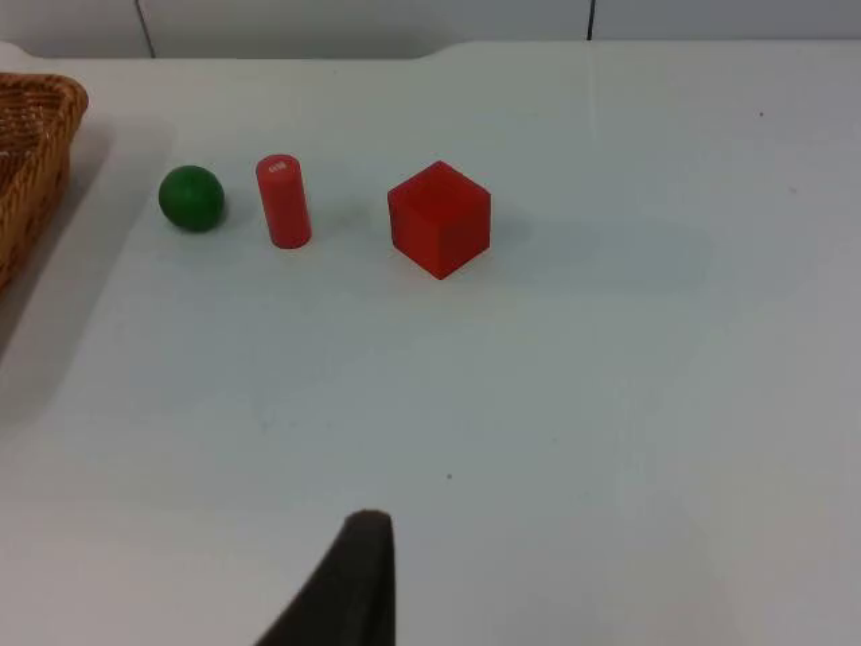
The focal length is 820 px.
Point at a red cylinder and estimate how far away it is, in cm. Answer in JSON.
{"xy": [279, 174], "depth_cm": 53.6}
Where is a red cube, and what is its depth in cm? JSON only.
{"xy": [437, 209], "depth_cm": 52.4}
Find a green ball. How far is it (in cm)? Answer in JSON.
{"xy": [190, 191], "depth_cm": 56.1}
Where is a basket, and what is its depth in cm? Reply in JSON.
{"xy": [43, 106], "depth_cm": 60.8}
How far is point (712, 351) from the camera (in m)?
0.500
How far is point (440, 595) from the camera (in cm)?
40.4
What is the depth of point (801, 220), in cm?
57.6
